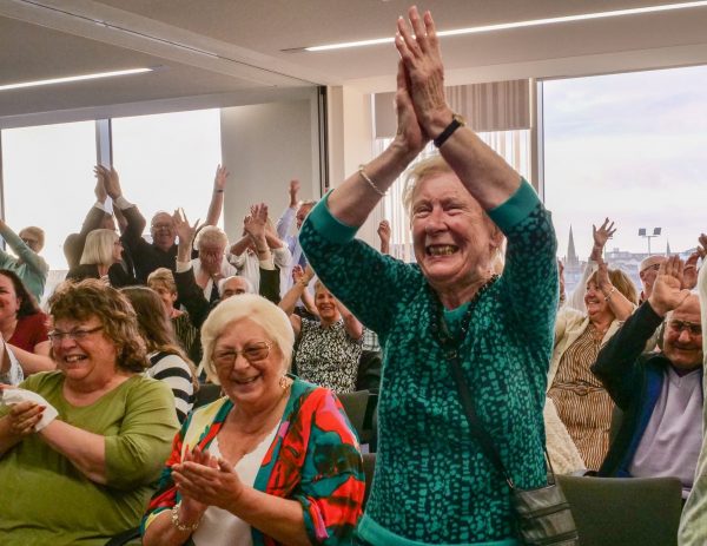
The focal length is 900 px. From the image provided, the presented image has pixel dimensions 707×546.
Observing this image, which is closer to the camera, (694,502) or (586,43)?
(694,502)

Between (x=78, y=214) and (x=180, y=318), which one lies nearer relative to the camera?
(x=180, y=318)

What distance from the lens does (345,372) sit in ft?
16.8

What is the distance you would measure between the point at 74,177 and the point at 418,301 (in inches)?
246

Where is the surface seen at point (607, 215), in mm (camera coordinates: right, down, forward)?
(2601, -592, 9211)

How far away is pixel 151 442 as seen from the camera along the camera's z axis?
2637 millimetres

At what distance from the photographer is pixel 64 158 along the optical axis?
7309mm

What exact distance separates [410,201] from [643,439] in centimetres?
190

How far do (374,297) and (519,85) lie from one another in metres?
8.12

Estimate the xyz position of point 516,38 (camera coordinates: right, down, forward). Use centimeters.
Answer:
(130, -187, 718)

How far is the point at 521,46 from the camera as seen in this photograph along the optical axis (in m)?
7.49

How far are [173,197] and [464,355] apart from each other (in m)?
8.03

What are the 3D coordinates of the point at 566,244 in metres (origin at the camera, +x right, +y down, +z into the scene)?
(2.26, -0.30, 9.55)

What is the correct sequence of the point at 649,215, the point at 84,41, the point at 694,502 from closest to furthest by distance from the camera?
the point at 694,502 < the point at 84,41 < the point at 649,215

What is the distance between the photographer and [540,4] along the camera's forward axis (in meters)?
6.20

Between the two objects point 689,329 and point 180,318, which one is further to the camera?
point 180,318

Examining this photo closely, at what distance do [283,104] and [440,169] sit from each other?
8.14 metres

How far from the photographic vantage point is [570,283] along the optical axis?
927cm

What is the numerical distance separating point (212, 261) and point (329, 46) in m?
2.23

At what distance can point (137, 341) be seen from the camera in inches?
113

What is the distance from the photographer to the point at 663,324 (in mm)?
3439

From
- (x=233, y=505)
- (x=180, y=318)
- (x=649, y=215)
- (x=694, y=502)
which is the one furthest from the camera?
(x=649, y=215)

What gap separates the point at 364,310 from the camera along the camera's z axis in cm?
152
